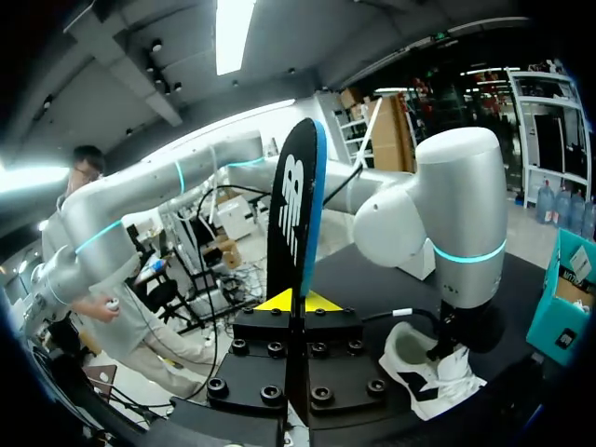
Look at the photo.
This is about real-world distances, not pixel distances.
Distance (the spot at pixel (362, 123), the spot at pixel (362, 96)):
0.8 m
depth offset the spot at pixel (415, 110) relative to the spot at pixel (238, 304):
0.8 m
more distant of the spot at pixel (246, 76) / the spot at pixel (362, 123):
the spot at pixel (362, 123)
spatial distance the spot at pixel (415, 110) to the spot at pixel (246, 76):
3.7 m
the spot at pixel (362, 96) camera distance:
4.1 m
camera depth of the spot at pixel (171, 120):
3.3 m
